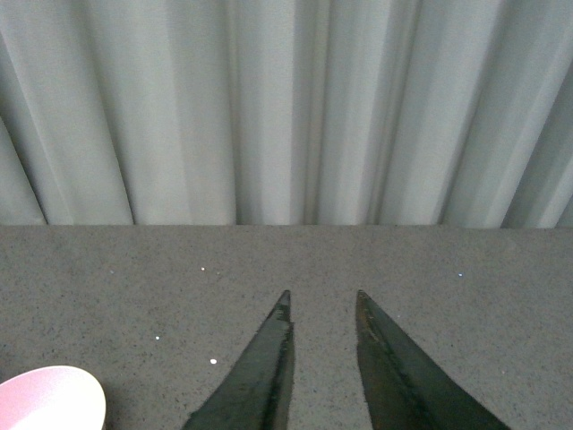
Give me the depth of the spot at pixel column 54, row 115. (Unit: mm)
It's 476 mm away.

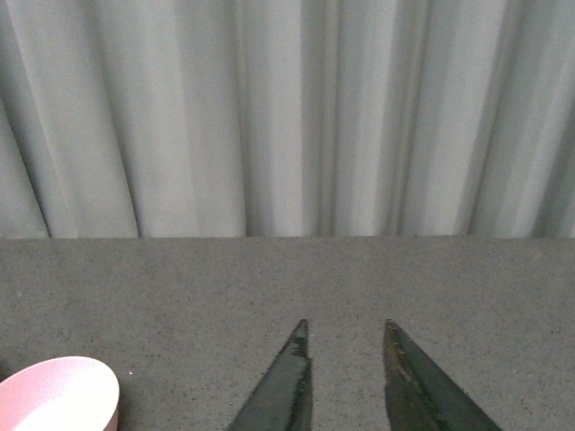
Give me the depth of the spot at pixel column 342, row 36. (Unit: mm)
It's 603 mm away.

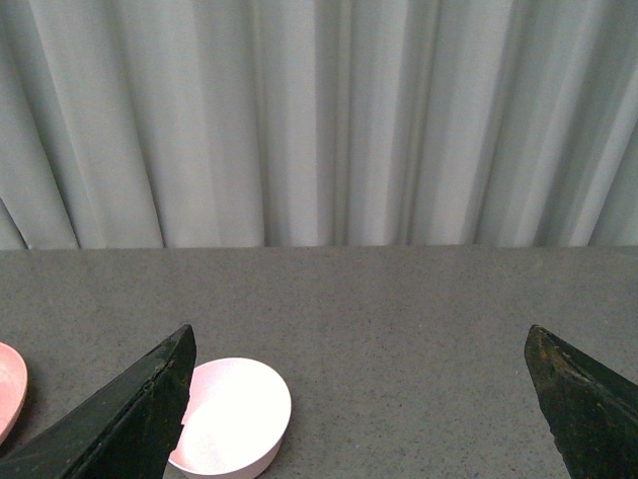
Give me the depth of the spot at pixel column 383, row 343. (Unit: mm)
It's 498 mm away.

